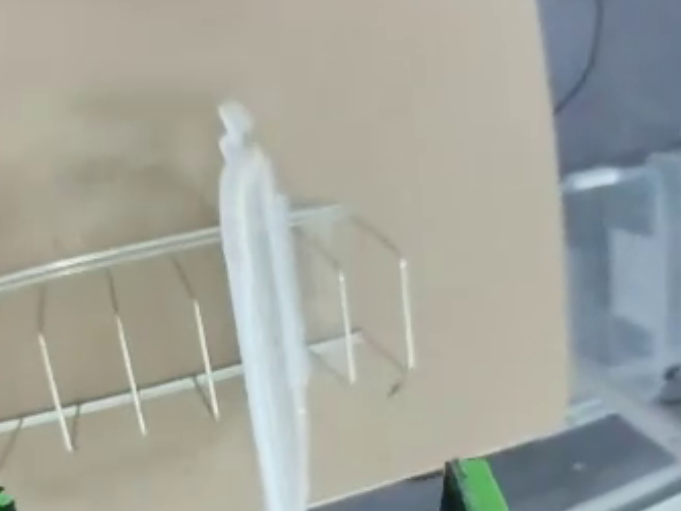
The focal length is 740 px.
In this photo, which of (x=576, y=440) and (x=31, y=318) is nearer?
(x=31, y=318)

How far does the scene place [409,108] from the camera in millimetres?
466

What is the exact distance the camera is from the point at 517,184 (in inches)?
19.81

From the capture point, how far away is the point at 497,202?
50.0cm

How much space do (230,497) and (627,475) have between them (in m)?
1.699

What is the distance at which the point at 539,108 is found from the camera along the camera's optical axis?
0.497 metres

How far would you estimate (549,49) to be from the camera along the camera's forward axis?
1.498 m

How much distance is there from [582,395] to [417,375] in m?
1.281

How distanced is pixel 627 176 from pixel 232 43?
1.244 m

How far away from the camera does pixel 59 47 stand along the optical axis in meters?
0.390

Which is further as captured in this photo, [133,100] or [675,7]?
[675,7]

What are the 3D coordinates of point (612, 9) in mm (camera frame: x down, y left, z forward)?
(-553, -615, 1527)

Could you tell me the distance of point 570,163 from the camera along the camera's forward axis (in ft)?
5.138

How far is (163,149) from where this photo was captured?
1.385 ft

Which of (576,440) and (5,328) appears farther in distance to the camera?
(576,440)

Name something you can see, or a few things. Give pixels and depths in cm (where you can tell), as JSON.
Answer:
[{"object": "racked lid", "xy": [267, 349], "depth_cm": 29.6}, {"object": "wire rack", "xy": [43, 379]}]

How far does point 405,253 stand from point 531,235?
0.321ft

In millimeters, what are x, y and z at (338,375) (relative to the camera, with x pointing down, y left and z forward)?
(79, 1, 488)
